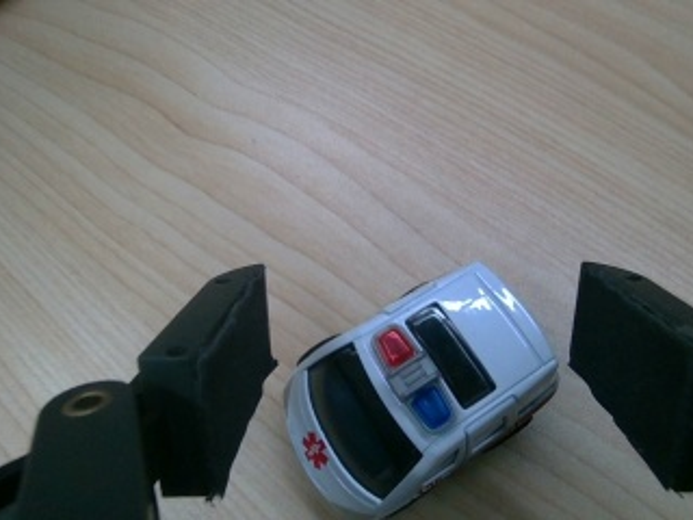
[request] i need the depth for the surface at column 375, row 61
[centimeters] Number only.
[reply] 17
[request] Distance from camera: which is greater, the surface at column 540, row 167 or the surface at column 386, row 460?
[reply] surface at column 540, row 167
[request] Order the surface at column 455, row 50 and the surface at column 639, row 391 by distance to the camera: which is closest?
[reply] surface at column 639, row 391
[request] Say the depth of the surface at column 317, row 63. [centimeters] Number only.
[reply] 18
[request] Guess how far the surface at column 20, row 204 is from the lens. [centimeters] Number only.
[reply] 16
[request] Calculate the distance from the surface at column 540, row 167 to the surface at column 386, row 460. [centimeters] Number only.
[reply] 11
